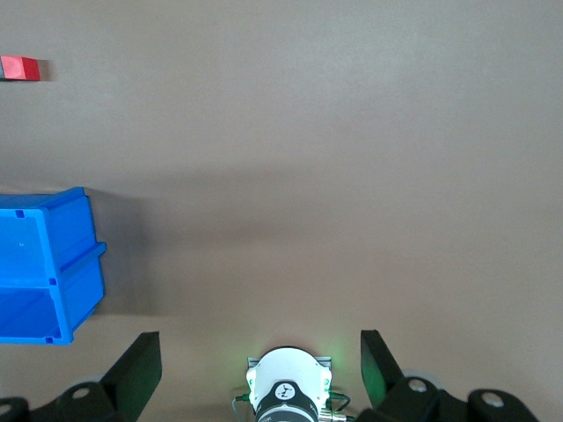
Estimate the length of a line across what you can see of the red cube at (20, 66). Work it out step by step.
Real span ≈ 3.8 cm
Endpoints: (20, 57), (20, 80)
Apparent span = 80 - 57 = 23 px
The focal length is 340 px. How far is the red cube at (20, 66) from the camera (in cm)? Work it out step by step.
Distance from the camera = focal length × real span / apparent span = 340 × 3.8 / 23 = 56.2 cm
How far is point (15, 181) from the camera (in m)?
0.666
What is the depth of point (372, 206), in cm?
64.1
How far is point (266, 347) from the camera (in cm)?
75.0
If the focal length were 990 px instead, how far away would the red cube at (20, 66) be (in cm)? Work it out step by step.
Distance from the camera = focal length × real span / apparent span = 990 × 3.8 / 23 = 163.6 cm
